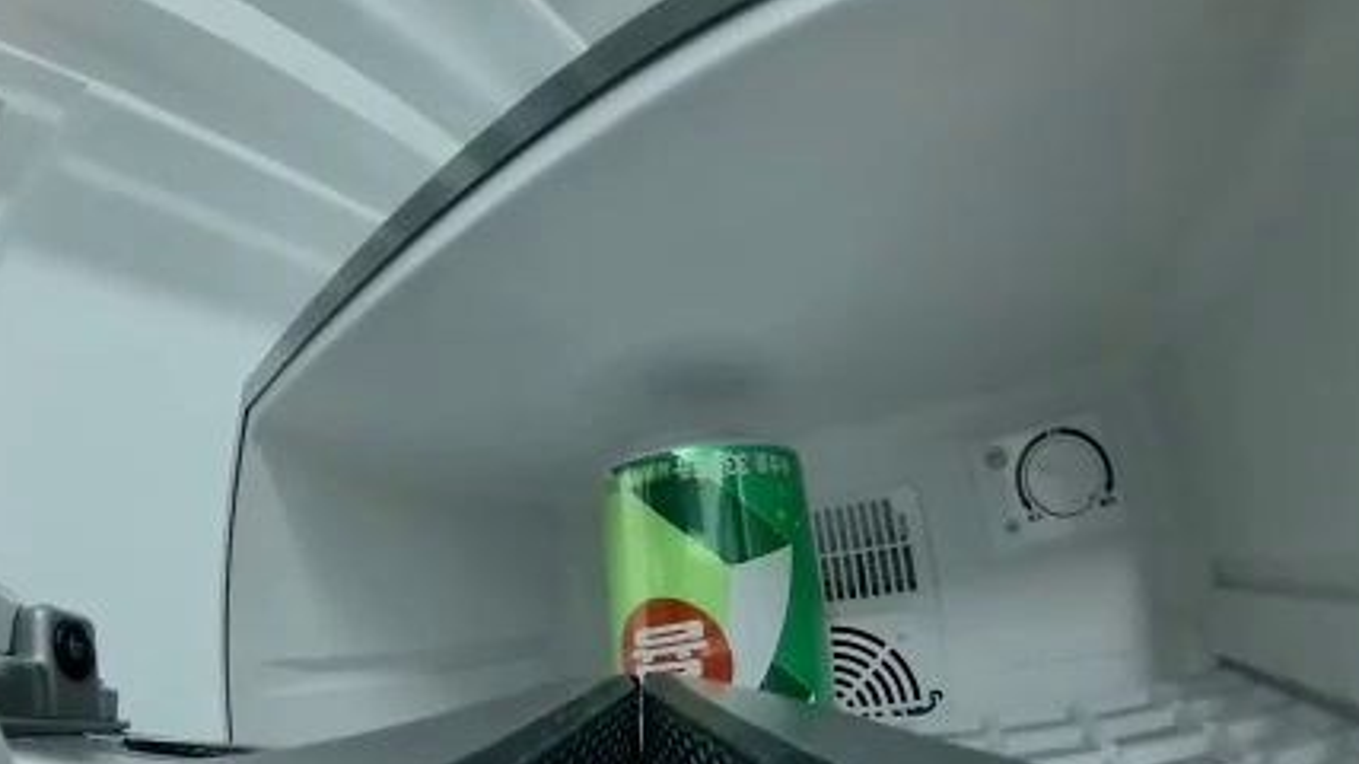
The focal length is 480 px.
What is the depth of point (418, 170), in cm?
88.7
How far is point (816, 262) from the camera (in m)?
0.112
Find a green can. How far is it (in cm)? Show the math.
Pixel: (711, 533)
Edge pixels: (609, 583), (815, 567)
Apparent size = √((815 − 609)² + (583 − 567)²) = 207 px
Physical size ≈ 5.8 cm
Distance = focal length × physical size / apparent size = 480 × 5.8 / 207 = 13.4 cm
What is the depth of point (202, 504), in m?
0.554
